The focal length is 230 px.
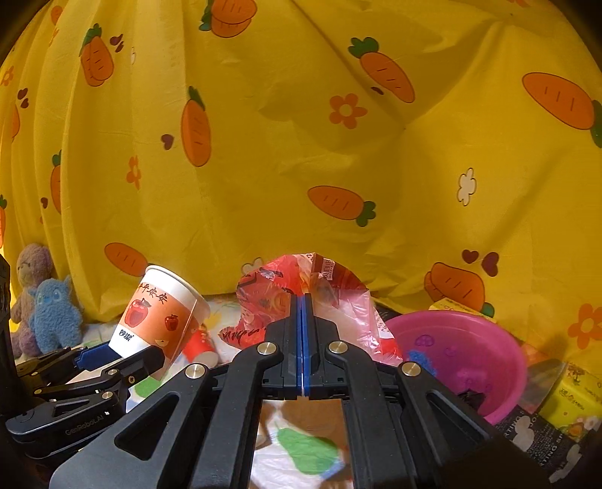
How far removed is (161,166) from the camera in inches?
14.88

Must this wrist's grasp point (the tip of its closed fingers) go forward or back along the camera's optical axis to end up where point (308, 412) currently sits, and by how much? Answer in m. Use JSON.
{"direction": "forward", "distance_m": 0.130}

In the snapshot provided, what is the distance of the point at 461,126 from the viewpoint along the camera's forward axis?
1.043 feet

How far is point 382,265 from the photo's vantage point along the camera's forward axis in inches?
23.74

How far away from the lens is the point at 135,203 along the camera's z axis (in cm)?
45.5

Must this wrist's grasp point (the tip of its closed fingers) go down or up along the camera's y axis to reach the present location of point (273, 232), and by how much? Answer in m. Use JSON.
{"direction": "up", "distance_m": 0.067}

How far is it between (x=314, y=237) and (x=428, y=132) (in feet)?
1.215

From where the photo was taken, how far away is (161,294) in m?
0.153

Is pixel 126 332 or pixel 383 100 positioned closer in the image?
pixel 126 332

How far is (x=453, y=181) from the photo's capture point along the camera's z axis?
0.376 m

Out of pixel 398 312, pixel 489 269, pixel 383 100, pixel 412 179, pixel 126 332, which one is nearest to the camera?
pixel 126 332

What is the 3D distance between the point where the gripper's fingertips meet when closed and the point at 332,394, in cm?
6.5

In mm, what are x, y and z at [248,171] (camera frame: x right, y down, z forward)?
(-110, -162, 478)

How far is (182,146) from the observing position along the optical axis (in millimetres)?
360

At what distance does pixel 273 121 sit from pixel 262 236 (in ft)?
0.885

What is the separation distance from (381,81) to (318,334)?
0.502 m

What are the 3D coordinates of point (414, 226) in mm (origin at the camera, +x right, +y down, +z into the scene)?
(282, -48, 518)

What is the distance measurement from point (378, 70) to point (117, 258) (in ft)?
2.479

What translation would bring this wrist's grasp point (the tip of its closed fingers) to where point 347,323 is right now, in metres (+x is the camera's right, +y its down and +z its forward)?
(0.029, 0.011, 0.004)

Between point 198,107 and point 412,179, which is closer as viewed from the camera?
point 198,107

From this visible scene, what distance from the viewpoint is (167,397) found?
52 millimetres

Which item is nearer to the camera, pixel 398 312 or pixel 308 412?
pixel 308 412

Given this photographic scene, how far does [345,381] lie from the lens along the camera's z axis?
0.066 meters

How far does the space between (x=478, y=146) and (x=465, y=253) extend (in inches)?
8.12

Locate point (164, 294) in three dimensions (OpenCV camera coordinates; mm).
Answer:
(-103, 37, 155)

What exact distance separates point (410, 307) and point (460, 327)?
26.2 cm

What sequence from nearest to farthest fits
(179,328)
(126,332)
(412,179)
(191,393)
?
(191,393) → (126,332) → (179,328) → (412,179)
